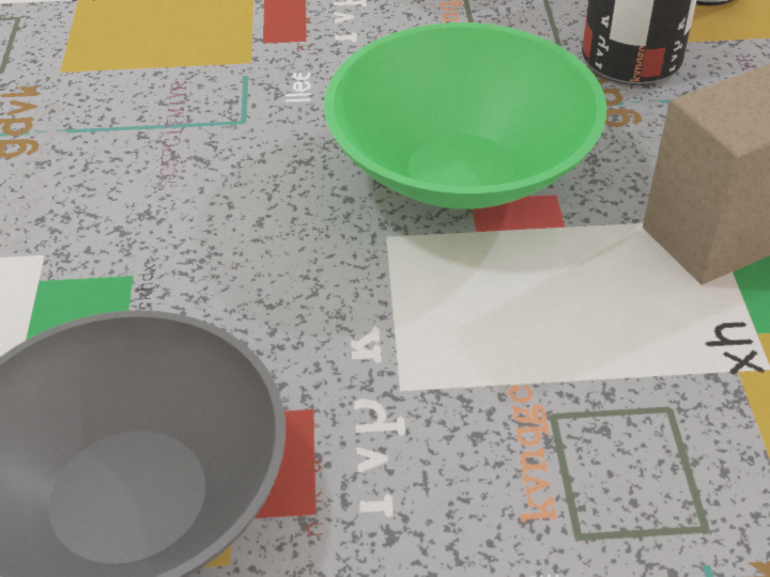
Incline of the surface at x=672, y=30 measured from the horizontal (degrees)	90
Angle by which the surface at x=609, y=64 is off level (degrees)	90
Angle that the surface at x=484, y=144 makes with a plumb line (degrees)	90
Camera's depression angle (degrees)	46
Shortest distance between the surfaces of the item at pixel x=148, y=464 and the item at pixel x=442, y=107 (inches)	3.8
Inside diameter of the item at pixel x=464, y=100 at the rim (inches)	4.6
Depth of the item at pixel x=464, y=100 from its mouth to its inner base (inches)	1.5
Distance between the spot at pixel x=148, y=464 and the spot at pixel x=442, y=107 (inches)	9.0
